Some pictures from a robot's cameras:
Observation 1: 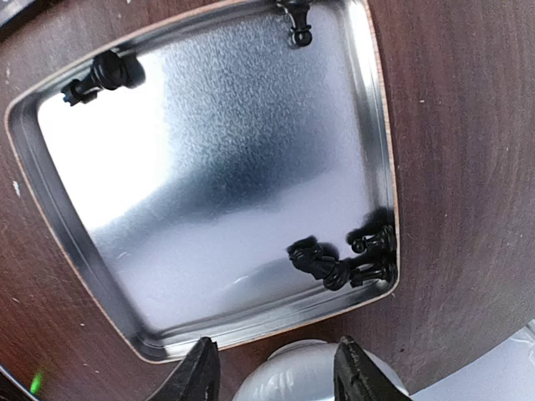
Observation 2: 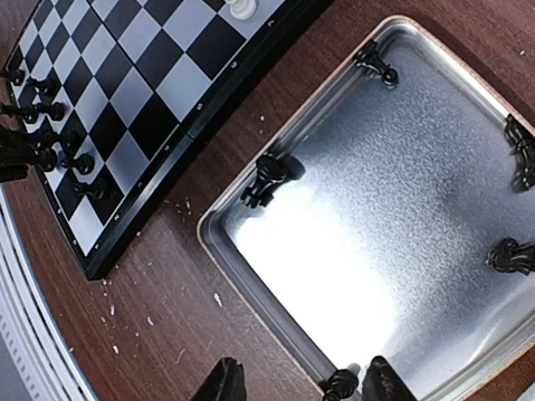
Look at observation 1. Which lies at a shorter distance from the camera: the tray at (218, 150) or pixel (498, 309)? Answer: The tray at (218, 150)
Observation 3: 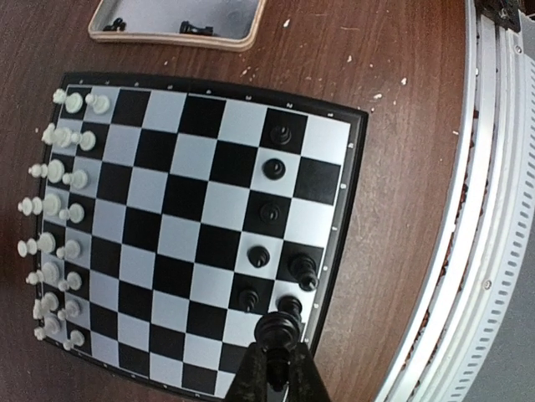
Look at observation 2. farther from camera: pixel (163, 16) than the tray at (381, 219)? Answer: Yes
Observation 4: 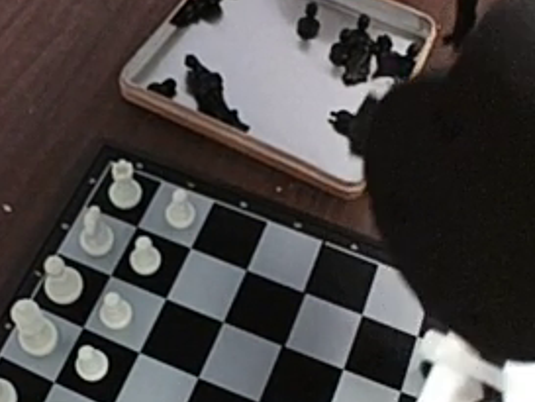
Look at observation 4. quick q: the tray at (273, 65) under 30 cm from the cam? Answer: No
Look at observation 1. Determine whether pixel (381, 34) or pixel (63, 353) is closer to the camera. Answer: Pixel (381, 34)
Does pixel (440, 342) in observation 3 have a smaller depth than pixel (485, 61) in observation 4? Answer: No
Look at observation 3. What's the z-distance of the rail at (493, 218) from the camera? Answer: Around 22.4 cm
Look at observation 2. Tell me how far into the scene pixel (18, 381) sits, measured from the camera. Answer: Around 35.6 cm
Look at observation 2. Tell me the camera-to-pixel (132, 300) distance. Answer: Around 26.3 cm
